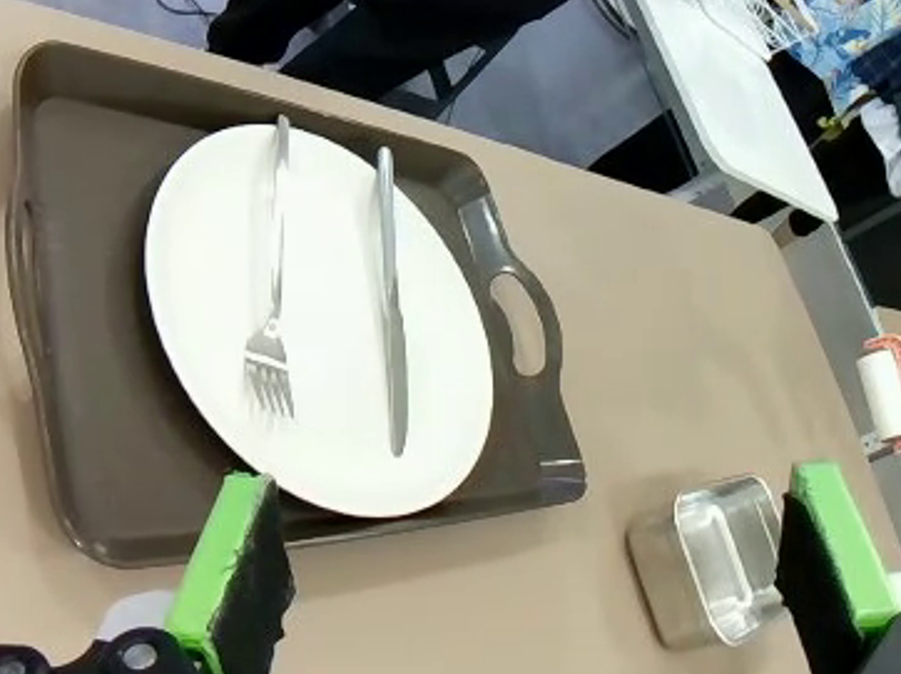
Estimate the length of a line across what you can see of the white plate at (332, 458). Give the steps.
Real span ≈ 25.3 cm
Edge pixels: (194, 146), (441, 498)
Span in pixels = √((441 - 194)² + (498 - 146)²) = 430 px
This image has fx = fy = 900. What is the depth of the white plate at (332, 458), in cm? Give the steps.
Distance from the camera = focal length · real span / span in pixels = 900 · 25.3 / 430 = 53.0 cm
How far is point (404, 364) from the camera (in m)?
0.558
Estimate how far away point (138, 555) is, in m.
0.364
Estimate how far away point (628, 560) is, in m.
0.665
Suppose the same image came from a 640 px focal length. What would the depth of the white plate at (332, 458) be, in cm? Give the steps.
Distance from the camera = focal length · real span / span in pixels = 640 · 25.3 / 430 = 37.7 cm
